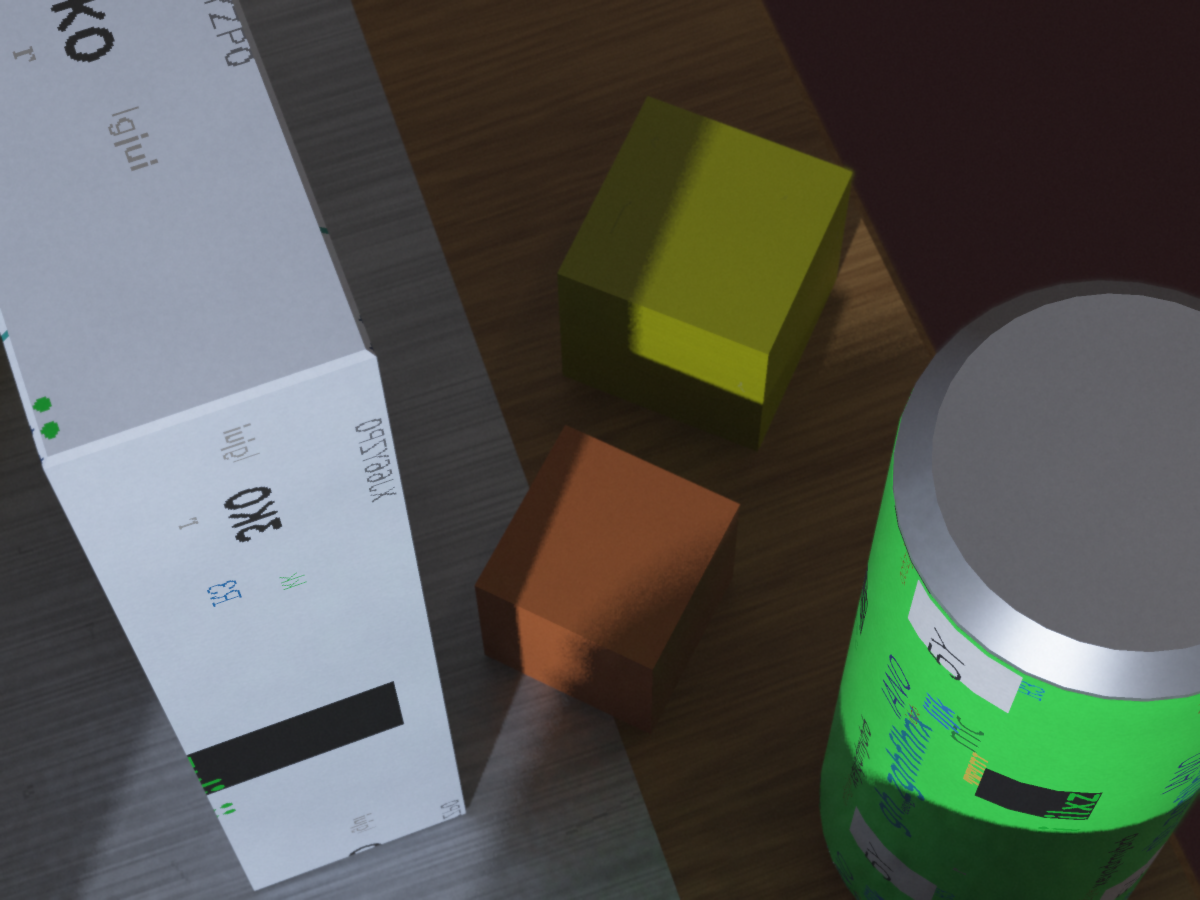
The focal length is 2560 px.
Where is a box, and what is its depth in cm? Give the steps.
Position in the image: (217, 422)
Endpoints: (47, 475), (374, 354)
Size in pixels = sqrt((374 - 47)^2 + (475 - 354)^2) = 349 px
Actual size: about 3.6 cm
Distance from the camera = focal length * actual size / size in pixels = 2560 * 3.6 / 349 = 26.4 cm
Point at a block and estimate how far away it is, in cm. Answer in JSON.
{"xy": [607, 578], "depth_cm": 39.8}
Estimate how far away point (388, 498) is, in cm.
29.8
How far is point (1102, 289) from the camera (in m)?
0.30
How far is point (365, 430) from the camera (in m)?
0.28
